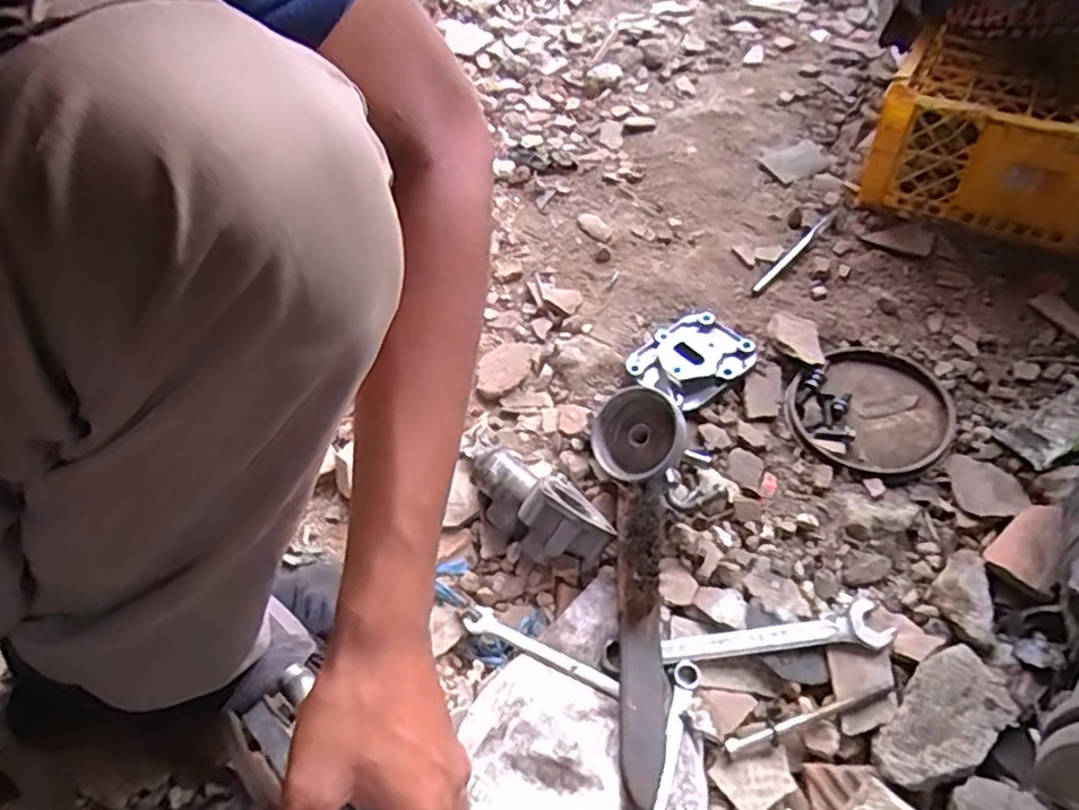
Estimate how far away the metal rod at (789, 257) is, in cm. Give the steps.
Endpoints: (837, 209), (751, 296)
Actual size ~ 13.3 cm
Size in the image = sqrt((837 - 751)**2 + (296 - 209)**2) = 122 px
Focal length ~ 710 px
Depth = focal length * actual size / size in the image = 710 * 13.3 / 122 = 77.4 cm
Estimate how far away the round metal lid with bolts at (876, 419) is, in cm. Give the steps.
Endpoints: (783, 413), (955, 413)
Actual size ~ 15.9 cm
Size in the image = 955 - 783 = 172 px
Depth = focal length * actual size / size in the image = 710 * 15.9 / 172 = 65.6 cm
